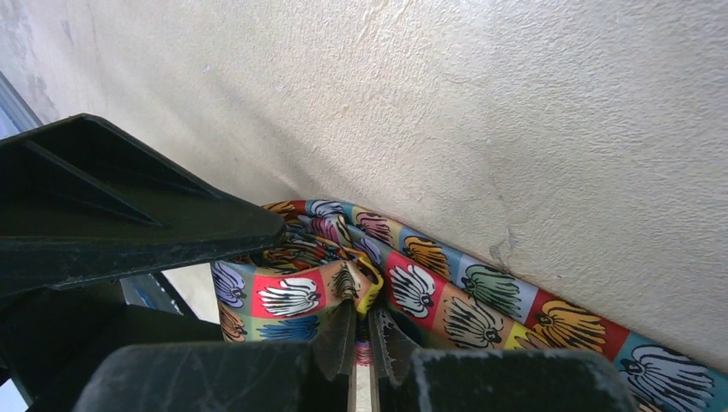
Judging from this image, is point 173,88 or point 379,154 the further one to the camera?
point 173,88

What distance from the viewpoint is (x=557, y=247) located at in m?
0.099

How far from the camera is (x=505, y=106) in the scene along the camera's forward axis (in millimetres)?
93

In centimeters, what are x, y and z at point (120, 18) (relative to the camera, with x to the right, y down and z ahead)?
(-14.5, -11.2, 21.4)

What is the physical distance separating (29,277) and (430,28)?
123mm

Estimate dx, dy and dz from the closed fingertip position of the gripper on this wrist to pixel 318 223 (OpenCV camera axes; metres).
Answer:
(-0.019, -0.031, 0.009)

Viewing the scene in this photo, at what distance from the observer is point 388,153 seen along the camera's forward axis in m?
0.123

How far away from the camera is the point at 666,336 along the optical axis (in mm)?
89

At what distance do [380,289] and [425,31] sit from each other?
0.086 meters

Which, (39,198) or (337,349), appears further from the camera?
(39,198)

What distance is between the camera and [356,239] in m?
0.145

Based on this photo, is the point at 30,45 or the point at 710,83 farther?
the point at 30,45

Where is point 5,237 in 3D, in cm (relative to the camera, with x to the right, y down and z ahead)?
(-9.6, 0.7, 9.7)

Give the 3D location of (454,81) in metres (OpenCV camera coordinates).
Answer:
(0.022, -0.034, 0.099)

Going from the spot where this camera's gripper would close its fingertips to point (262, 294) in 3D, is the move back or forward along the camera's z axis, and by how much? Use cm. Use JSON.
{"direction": "back", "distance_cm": 2.3}

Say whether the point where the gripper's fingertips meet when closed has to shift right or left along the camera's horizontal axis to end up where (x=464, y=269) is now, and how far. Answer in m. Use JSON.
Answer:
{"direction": "right", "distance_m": 0.032}

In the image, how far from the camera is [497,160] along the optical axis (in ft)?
0.328

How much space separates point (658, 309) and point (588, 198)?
3.1cm

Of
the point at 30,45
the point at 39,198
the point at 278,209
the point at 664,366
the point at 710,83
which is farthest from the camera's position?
the point at 30,45

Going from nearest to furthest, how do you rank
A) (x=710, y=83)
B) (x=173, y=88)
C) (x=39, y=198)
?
1. (x=710, y=83)
2. (x=39, y=198)
3. (x=173, y=88)

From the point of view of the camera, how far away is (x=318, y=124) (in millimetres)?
140

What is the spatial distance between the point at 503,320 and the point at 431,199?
43 millimetres

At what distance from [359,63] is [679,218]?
9.3cm

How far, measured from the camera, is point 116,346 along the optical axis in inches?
6.37

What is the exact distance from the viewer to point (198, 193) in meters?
0.134

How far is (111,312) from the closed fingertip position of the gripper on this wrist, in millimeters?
122
